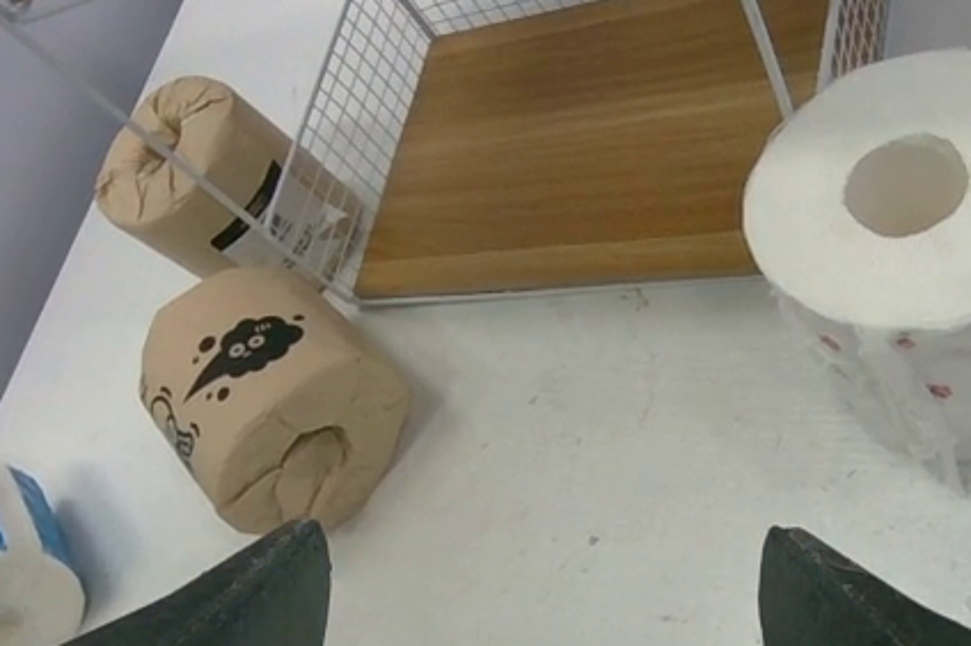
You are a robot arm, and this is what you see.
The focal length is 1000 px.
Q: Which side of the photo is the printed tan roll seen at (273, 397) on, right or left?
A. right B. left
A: B. left
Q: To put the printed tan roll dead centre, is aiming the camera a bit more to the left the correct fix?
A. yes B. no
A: A. yes
